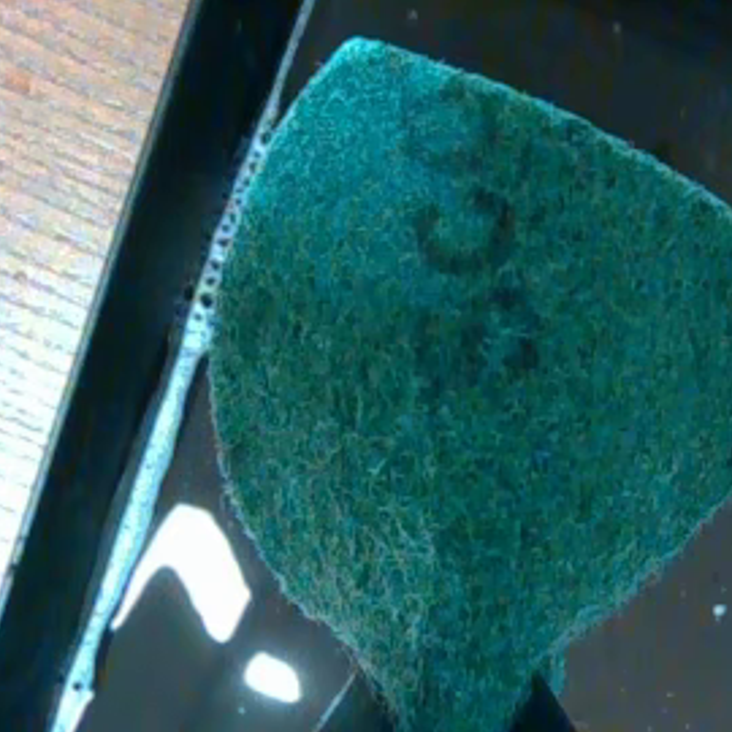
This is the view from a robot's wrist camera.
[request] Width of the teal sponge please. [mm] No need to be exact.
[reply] approx. 53 mm
